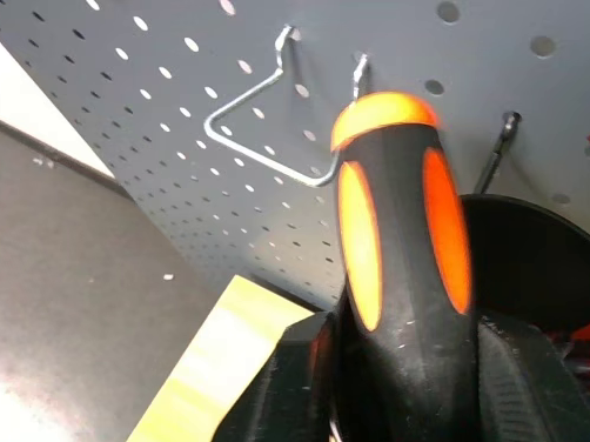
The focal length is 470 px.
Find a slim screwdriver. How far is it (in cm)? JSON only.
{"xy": [404, 329], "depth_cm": 8.9}
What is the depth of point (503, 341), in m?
0.081
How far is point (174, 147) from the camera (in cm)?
30.0
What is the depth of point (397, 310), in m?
0.090
